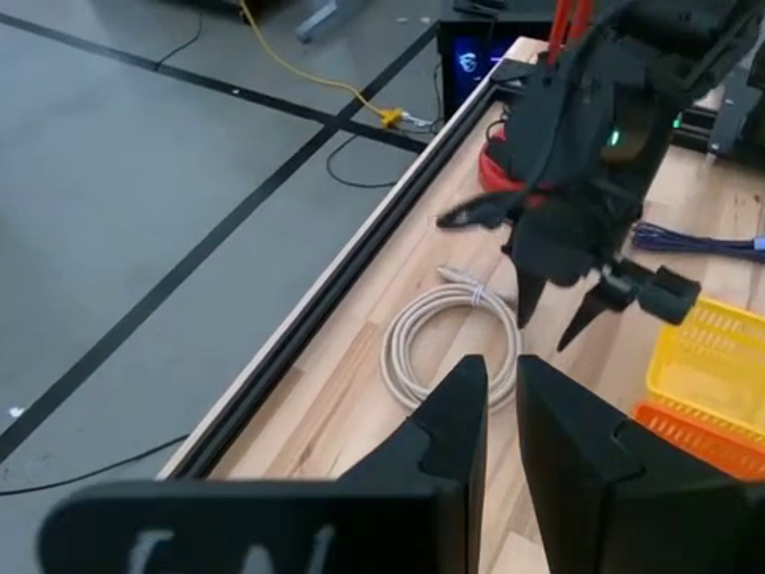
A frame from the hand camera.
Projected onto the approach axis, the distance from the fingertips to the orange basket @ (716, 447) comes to 242 millimeters.
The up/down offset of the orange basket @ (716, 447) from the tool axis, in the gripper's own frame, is 196 millimeters down.
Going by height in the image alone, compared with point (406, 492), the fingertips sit higher.
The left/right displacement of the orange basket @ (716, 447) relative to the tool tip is 193 millimeters to the right.
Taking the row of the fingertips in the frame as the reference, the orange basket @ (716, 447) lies below it.
